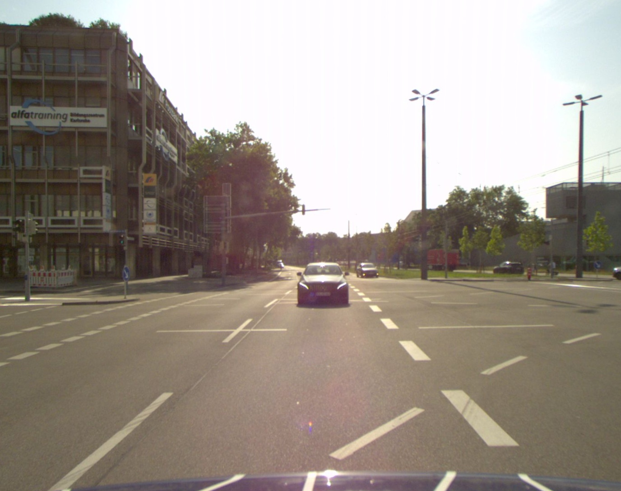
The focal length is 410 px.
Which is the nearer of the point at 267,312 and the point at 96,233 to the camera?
the point at 267,312

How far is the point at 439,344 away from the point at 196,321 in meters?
6.67

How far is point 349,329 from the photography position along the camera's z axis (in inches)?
386

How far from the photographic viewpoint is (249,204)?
1742 inches

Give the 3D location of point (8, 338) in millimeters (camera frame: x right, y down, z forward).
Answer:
(-6869, 2121, 9302)

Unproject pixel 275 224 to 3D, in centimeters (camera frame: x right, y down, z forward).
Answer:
(-444, -258, 5318)

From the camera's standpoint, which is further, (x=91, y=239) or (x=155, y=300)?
(x=91, y=239)

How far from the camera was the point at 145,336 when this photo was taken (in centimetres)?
925

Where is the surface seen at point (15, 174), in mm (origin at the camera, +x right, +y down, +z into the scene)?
(-23711, -5623, 33546)

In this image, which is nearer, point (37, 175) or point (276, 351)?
point (276, 351)

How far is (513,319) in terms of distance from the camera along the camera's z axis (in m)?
10.8

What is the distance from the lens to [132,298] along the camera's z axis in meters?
19.1

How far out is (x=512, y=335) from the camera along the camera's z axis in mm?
8743

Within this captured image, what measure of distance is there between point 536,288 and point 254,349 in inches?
686

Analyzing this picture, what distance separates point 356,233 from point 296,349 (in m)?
60.4

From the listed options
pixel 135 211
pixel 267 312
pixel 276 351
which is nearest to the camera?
pixel 276 351

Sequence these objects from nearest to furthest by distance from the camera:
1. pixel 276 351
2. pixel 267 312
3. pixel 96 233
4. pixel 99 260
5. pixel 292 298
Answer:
pixel 276 351 < pixel 267 312 < pixel 292 298 < pixel 96 233 < pixel 99 260

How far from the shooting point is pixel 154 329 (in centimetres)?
1012

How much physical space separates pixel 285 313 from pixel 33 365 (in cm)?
694

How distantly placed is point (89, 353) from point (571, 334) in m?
9.79

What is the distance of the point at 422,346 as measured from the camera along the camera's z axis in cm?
782

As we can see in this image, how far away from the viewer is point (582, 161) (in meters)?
33.0

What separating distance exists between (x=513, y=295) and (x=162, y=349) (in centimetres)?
1433
